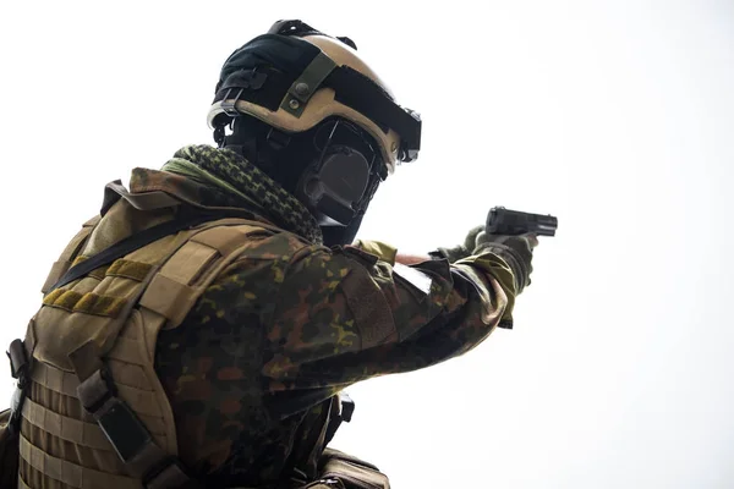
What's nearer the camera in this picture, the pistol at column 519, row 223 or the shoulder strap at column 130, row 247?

shoulder strap

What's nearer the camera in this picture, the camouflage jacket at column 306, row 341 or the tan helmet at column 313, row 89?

camouflage jacket

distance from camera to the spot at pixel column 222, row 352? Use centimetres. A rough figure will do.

126

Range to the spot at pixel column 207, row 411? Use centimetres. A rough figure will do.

126

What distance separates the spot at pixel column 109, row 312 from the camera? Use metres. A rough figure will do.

1.25

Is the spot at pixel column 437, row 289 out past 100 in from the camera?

No.

